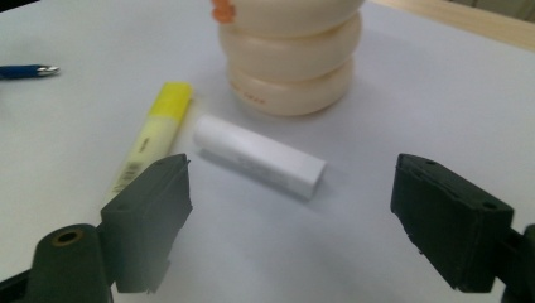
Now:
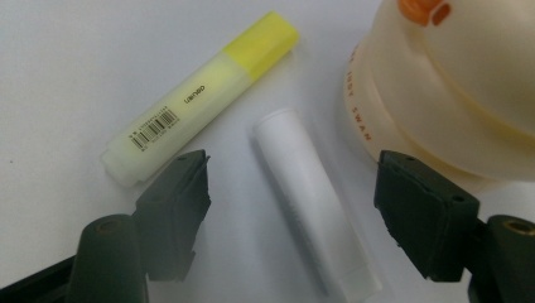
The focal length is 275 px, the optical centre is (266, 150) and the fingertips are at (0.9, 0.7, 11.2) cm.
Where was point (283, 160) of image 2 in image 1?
[221, 140]
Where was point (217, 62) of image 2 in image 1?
[149, 122]
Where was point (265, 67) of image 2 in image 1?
[180, 110]
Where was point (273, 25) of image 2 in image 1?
[171, 88]
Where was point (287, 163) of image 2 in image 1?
[226, 139]
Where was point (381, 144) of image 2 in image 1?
[276, 101]
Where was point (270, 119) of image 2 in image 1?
[199, 126]
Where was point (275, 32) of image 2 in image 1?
[174, 90]
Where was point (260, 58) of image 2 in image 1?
[174, 106]
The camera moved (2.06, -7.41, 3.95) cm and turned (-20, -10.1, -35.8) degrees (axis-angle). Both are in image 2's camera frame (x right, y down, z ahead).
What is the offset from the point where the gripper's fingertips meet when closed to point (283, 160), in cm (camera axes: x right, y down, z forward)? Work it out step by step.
Match in image 1: (221, 140)
Lens distortion: small
Corrected for the turn = (221, 140) rotated by (20, 10.1, 35.8) degrees = (312, 33)
Shift in y = 33 − 160 = -127 px
Pixels from centre = 33 − 150 = -117 px
Depth = (focal length × move down − pixels from centre × move ahead) ÷ shift = (275 × (-7.41) − (-117) × 3.95) ÷ (-127) = (-2037.75 − (-462.15)) ÷ (-127) = -1575.6 ÷ (-127) = 12.4 cm
Right of the camera = (x − centre x) × depth ÷ focal length = (283 − 266) × 12.4 ÷ 275 = 0.8 cm
Down from the camera = (y − centre y) × depth ÷ focal length = (160 − 150) × 12.4 ÷ 275 = 0.5 cm
Offset = (right, down, depth) − fingertips = (0.8, 0.5, 12.4) − (0.9, 0.7, 11.2) = (-0.1, -0.2, 1.2) cm
Between the fingers? maybe
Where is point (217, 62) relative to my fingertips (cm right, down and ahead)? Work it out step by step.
Match in image 1: (149, 122)
Lens distortion: small
Corrected for the turn = (149, 122) rotated by (20, 10.1, 35.8) degrees = (260, -30)
Shift in y = -30 − 62 = -92 px
Pixels from centre = -30 − 150 = -180 px
Depth = (focal length × move down − pixels from centre × move ahead) ÷ shift = (275 × (-7.41) − (-180) × 3.95) ÷ (-92) = (-2037.75 − (-711)) ÷ (-92) = -1326.75 ÷ (-92) = 14.4 cm
Right of the camera = (x − centre x) × depth ÷ focal length = (217 − 266) × 14.4 ÷ 275 = -2.6 cm
Down from the camera = (y − centre y) × depth ÷ focal length = (62 − 150) × 14.4 ÷ 275 = -4.6 cm
Offset = (right, down, depth) − fingertips = (-2.6, -4.6, 14.4) − (0.9, 0.7, 11.2) = (-3.5, -5.3, 3.2) cm
Between the fingers? no
